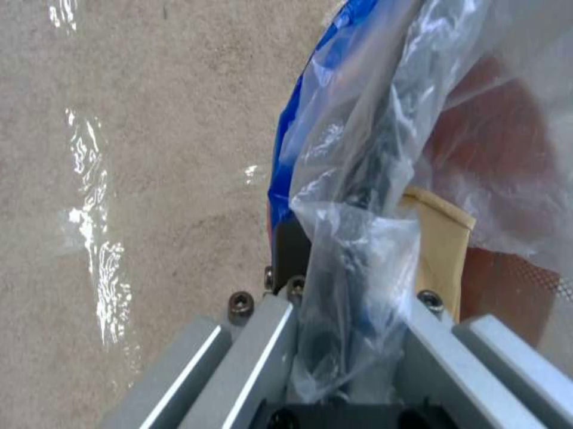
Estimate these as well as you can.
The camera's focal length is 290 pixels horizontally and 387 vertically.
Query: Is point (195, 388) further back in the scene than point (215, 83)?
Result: No.
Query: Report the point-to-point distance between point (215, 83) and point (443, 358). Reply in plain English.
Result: They're about 429 mm apart.
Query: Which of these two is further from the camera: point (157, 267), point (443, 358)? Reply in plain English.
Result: Farther: point (157, 267)
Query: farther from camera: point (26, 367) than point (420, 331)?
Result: Yes.
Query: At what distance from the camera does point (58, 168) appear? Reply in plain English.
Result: Depth: 361 mm.
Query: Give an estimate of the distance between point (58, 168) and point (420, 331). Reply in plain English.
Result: Approximately 435 mm.
